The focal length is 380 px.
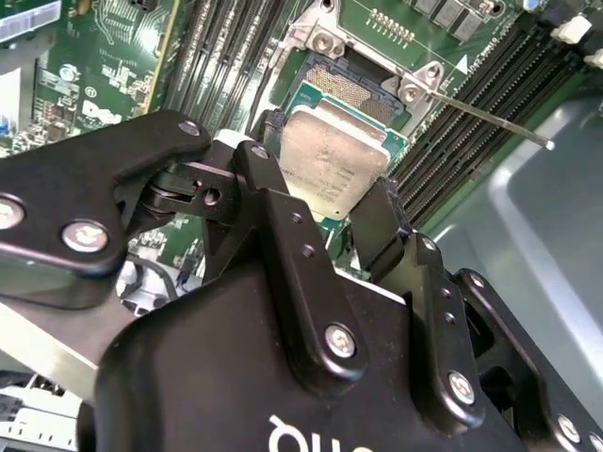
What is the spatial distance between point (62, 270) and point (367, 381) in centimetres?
5.6

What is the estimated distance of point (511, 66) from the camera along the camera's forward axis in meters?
0.17

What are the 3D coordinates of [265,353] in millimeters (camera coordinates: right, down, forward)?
(-6, 23, 65)

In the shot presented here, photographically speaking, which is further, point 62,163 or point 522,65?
point 522,65

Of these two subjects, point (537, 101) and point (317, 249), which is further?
point (537, 101)

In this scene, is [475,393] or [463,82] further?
[463,82]

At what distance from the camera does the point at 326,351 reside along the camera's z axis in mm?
62

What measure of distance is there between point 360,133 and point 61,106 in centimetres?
15.3

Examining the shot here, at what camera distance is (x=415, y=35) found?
16.2 centimetres

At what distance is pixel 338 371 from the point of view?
0.06 m

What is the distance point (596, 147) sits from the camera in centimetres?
16.0

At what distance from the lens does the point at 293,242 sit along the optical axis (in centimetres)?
8.2

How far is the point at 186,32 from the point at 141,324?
0.14 metres

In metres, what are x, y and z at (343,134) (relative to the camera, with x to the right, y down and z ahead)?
(0.017, -0.034, 0.141)

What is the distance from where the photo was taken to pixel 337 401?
6.4 cm

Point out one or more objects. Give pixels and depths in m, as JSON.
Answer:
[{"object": "thin metal lever", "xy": [489, 118], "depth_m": 0.135}, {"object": "chip", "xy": [330, 165], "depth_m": 0.150}]

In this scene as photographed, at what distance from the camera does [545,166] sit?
0.590ft

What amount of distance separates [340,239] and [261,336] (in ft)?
0.57
